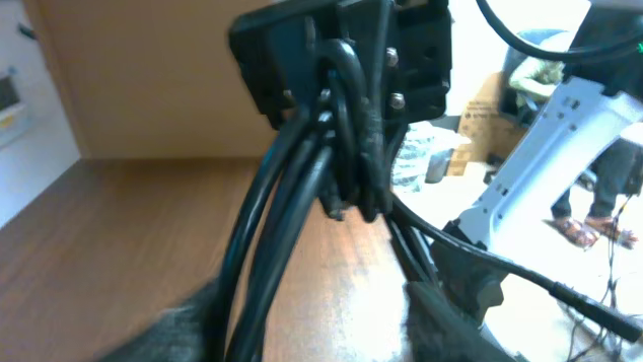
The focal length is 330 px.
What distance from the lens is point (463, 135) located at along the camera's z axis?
8.436ft

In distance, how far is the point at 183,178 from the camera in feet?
2.609

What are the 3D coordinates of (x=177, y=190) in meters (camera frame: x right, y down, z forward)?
(-0.330, 0.021, 0.755)

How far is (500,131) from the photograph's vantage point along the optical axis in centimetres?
257.5

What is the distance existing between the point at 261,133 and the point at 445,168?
188.5 centimetres

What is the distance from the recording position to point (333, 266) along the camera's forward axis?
1.881 ft

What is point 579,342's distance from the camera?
135.4 cm

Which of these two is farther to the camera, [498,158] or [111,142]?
[498,158]

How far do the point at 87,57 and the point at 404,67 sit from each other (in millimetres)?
869

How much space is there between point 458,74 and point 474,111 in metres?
0.324

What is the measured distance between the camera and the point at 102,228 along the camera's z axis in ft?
2.066

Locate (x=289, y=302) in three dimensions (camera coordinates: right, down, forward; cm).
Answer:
(-4.9, 18.7, 50.4)

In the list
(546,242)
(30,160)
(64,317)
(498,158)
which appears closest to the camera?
(64,317)

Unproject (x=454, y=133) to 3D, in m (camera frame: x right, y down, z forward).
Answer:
(1.003, -0.358, 2.473)

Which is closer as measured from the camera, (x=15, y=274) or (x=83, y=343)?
(x=83, y=343)

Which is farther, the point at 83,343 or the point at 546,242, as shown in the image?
the point at 546,242

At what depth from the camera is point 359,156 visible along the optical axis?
10.5 cm

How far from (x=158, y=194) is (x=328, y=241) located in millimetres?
402

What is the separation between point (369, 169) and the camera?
0.104 m

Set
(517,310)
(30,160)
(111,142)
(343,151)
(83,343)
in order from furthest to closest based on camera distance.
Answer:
1. (517,310)
2. (111,142)
3. (30,160)
4. (83,343)
5. (343,151)

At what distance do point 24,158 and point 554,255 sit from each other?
2.188 m

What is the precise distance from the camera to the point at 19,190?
66.2cm

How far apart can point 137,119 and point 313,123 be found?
2.885 feet
